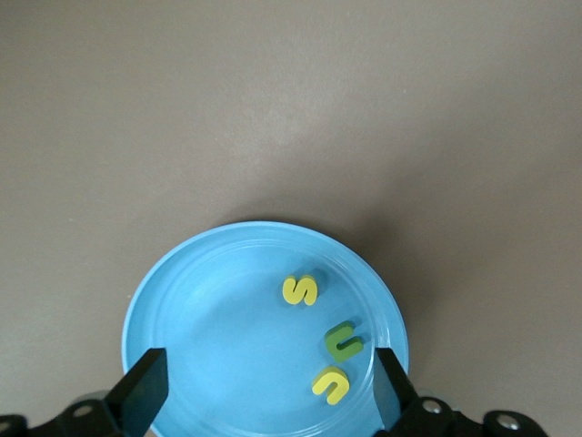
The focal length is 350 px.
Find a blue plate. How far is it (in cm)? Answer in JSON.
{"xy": [247, 352], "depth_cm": 25.9}
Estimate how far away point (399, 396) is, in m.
0.114
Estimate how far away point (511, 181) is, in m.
0.240
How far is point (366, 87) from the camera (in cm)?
23.2
